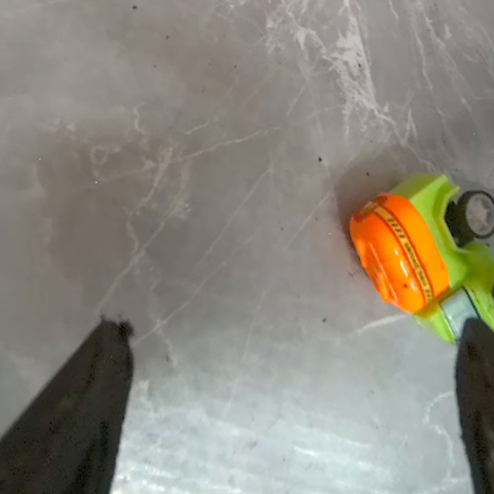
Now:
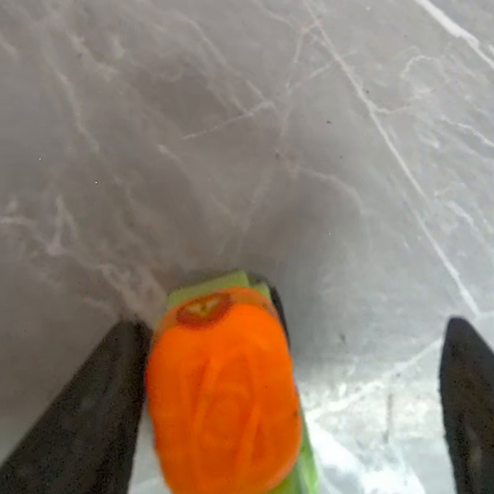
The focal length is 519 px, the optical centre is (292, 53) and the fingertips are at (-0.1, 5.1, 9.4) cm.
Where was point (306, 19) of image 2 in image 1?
out of view
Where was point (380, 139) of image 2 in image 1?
out of view
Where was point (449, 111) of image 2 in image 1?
out of view
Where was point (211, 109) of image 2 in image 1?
[490, 85]
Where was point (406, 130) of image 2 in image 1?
out of view
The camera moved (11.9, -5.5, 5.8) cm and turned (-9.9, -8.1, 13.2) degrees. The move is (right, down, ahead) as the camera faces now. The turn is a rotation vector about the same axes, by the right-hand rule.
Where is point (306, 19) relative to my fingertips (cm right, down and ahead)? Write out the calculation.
In image 1: out of view, so can't triangulate
Depth: about 13.2 cm
Right of the camera = (x - centre x) * depth / focal length = (306 - 292) * 13.2 / 519 = 0.4 cm
Down from the camera = (y - centre y) * depth / focal length = (19 - 53) * 13.2 / 519 = -0.9 cm
From the fingertips = (right, down, depth) - fingertips = (0.4, -0.9, 13.2) - (-0.1, 5.1, 9.4) = (0.5, -6.0, 3.8) cm
Between the fingers? no
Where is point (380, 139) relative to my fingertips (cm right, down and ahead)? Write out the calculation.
In image 1: out of view, so can't triangulate
Depth: about 13.3 cm
Right of the camera = (x - centre x) * depth / focal length = (380 - 292) * 13.3 / 519 = 2.3 cm
Down from the camera = (y - centre y) * depth / focal length = (139 - 53) * 13.3 / 519 = 2.2 cm
From the fingertips = (right, down, depth) - fingertips = (2.3, 2.2, 13.3) - (-0.1, 5.1, 9.4) = (2.4, -2.9, 3.9) cm
Between the fingers? no
